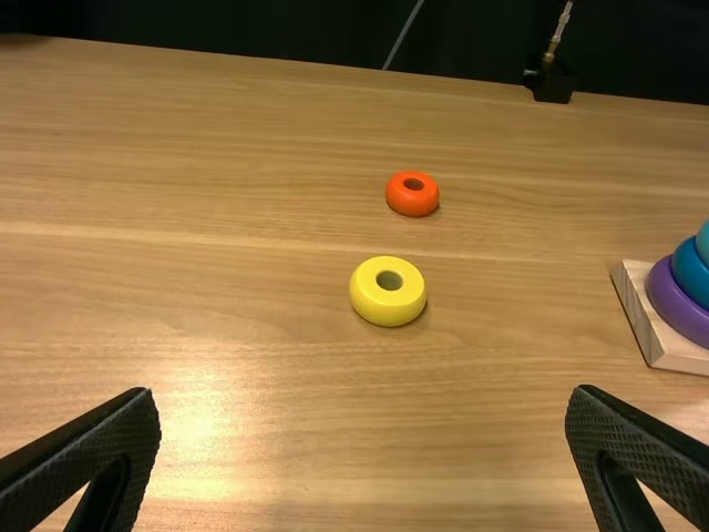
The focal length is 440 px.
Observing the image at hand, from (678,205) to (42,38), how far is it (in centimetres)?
72.8

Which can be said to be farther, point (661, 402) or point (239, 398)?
point (661, 402)

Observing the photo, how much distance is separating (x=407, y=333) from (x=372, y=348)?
25 mm

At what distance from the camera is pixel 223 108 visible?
1.457 feet

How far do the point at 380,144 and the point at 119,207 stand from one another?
0.780ft

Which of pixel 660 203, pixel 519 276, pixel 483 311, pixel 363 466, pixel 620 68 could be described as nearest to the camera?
pixel 363 466

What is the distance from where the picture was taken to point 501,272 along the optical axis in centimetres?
31.1

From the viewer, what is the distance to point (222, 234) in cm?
30.7

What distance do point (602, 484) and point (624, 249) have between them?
33.0 centimetres

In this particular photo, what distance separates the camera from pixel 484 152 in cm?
43.7

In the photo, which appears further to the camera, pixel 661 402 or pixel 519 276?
pixel 519 276

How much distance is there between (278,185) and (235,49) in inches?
15.51

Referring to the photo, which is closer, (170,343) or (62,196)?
(170,343)

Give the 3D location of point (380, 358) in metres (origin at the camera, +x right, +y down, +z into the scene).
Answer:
(0.013, 0.054, 0.247)

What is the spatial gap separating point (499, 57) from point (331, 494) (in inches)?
25.51

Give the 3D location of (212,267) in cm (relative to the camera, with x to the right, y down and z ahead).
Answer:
(-9.6, 0.3, 28.4)

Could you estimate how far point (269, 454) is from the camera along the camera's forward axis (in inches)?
7.95

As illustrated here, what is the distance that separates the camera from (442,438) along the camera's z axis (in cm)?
21.7

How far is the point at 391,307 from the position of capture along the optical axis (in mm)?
252

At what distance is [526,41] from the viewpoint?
0.628m

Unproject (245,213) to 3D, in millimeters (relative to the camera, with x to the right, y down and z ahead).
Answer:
(-85, -38, 327)

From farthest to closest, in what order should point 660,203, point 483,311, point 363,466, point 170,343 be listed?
point 660,203, point 483,311, point 170,343, point 363,466

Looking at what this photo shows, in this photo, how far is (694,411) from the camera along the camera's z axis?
9.62 inches
